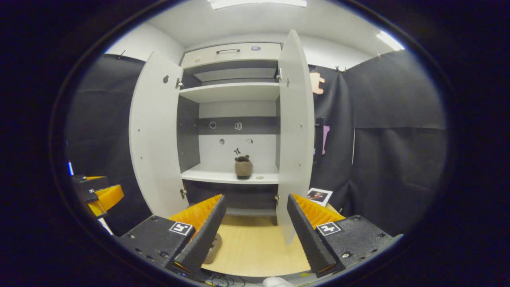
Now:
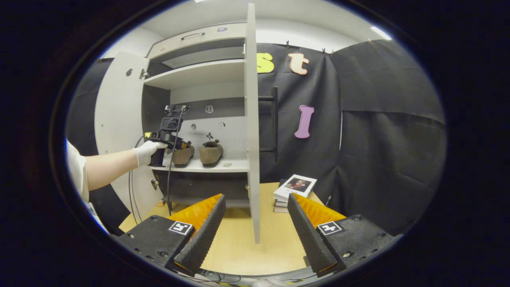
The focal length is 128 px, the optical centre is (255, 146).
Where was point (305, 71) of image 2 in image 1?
[321, 90]
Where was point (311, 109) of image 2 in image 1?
[327, 127]
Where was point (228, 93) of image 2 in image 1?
[256, 112]
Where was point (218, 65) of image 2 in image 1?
[255, 87]
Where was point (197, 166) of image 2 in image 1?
[231, 178]
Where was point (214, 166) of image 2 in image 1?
[248, 178]
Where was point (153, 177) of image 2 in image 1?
[182, 186]
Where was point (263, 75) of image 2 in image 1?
hidden
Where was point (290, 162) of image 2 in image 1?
hidden
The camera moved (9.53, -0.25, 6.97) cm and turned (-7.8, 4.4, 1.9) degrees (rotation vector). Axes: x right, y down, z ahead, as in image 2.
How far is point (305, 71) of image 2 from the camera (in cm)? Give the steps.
Same point in image 1: (321, 90)
Lens distortion: too large to triangulate
Depth ≈ 85.8 cm
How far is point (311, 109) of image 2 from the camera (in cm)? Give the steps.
Same point in image 1: (327, 127)
Lens distortion: too large to triangulate
Depth ≈ 92.5 cm
